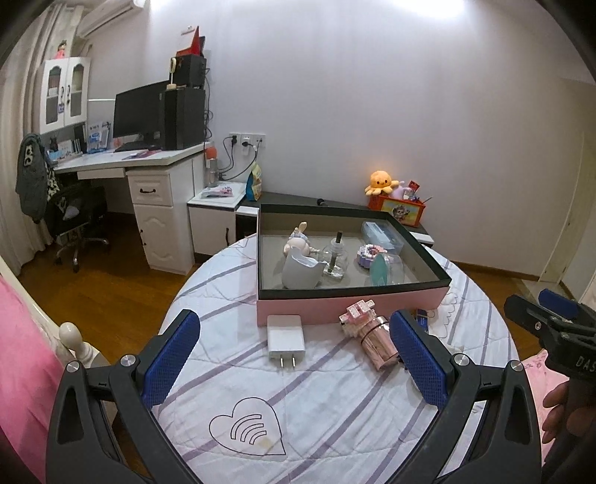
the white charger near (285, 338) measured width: 1.5 in
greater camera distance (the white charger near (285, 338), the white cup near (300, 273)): the white cup
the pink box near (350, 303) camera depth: 10.3 in
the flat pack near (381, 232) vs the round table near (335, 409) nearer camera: the round table
